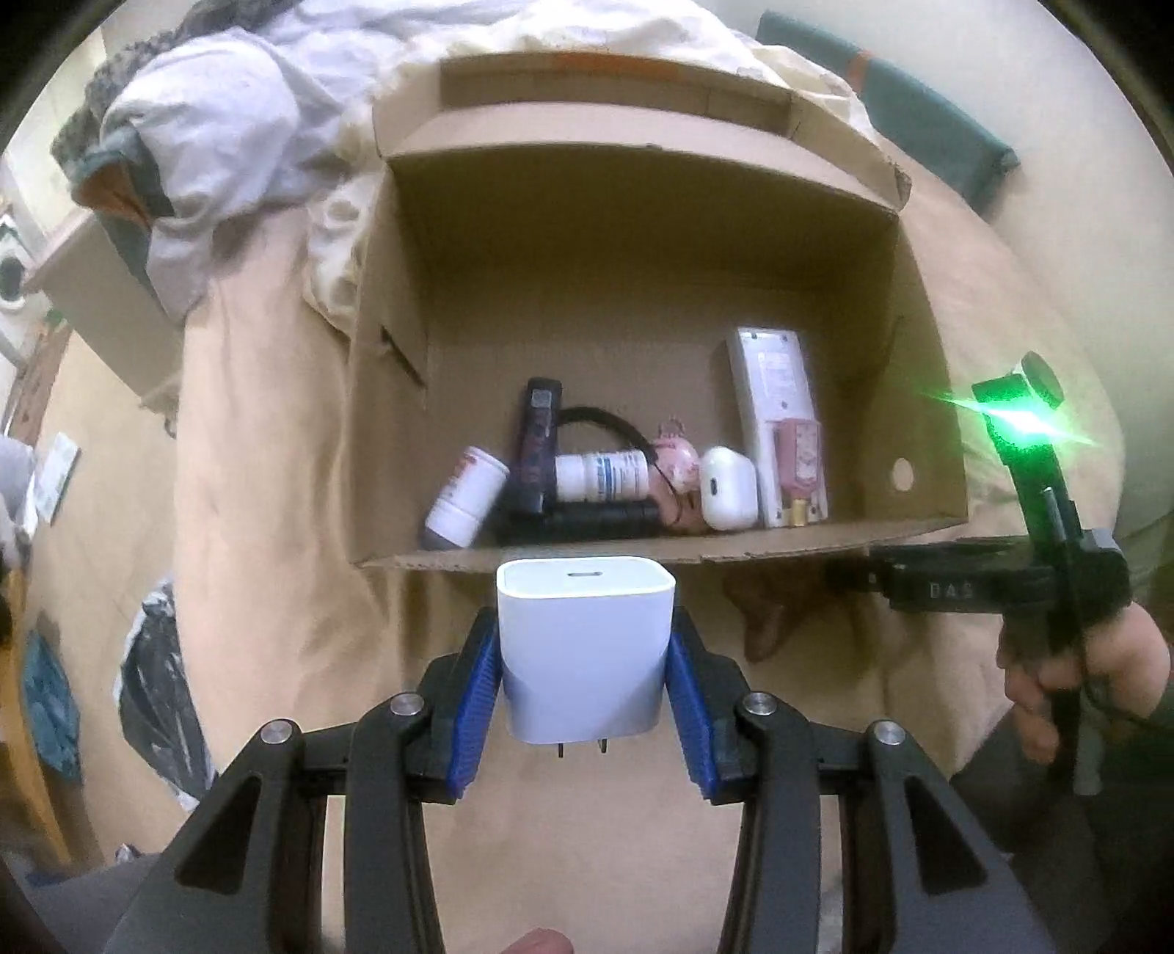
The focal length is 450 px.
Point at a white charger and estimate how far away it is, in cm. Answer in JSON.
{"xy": [585, 627], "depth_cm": 9.7}
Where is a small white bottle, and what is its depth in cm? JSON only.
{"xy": [588, 478], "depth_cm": 22.7}
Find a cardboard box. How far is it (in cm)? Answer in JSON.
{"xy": [580, 220], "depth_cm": 21.5}
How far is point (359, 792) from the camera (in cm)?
5.0
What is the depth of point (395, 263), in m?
0.178
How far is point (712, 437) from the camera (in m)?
0.258
